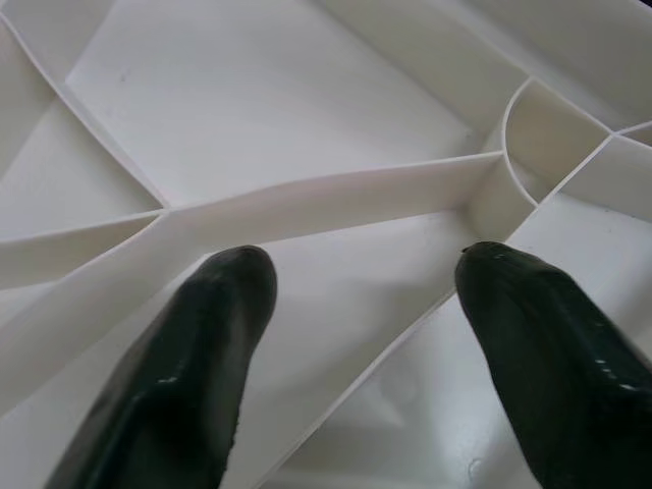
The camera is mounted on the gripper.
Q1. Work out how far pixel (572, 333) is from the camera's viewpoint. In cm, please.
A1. 6 centimeters

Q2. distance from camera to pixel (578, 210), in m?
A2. 0.14 meters

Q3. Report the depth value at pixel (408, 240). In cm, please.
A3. 13 centimeters

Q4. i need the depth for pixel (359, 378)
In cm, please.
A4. 11 centimeters

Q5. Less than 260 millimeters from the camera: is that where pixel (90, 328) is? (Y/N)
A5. Y

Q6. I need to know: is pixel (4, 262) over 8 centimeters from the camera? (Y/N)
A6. Y

